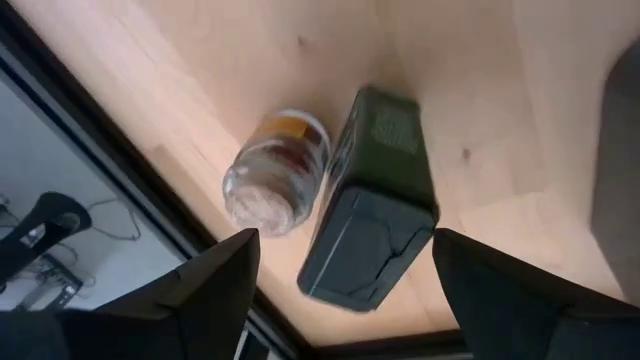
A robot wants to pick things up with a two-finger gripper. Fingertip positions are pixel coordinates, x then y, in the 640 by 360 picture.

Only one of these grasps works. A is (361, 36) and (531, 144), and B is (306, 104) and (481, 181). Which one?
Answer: B

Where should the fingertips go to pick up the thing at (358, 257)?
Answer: [[291, 182], [445, 216]]

